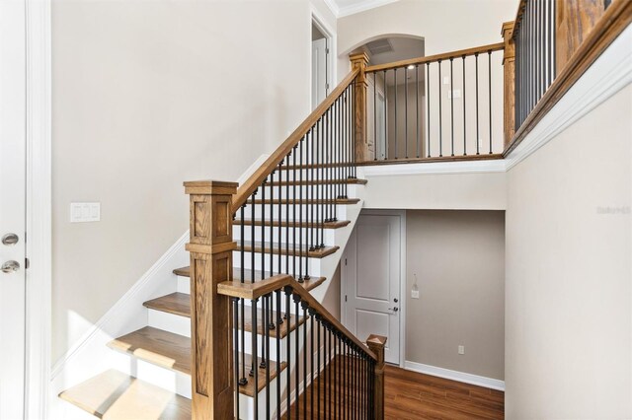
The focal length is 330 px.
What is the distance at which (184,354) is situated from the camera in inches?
71.5

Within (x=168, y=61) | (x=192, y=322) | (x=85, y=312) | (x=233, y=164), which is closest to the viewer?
(x=192, y=322)

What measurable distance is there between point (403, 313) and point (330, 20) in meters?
4.42

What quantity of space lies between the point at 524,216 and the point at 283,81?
296 cm

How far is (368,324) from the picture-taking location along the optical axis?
5.02 metres

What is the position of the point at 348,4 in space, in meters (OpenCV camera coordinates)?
(0.47, -3.03, 4.86)

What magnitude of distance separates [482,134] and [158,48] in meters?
3.62

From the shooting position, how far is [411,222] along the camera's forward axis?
4613mm

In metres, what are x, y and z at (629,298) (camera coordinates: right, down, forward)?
(0.66, 0.19, 0.70)

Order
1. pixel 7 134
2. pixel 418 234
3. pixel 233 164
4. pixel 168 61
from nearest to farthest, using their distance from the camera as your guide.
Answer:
pixel 7 134
pixel 168 61
pixel 233 164
pixel 418 234

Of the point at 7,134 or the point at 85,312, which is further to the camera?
the point at 85,312

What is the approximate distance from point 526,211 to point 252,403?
1.67 m

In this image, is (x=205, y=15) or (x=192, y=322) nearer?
(x=192, y=322)

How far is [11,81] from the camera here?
1.54m

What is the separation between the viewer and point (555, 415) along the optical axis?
1.20 m

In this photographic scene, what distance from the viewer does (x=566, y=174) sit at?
1.10 metres

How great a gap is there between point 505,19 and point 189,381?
485cm

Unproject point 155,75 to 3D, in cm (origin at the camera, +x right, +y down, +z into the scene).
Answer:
(-111, -93, 228)

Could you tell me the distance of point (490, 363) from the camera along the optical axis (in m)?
4.23

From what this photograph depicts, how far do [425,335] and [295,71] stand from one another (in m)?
3.92

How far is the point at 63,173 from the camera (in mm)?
1761

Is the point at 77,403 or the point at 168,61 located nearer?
the point at 77,403

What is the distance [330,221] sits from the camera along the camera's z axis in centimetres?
254
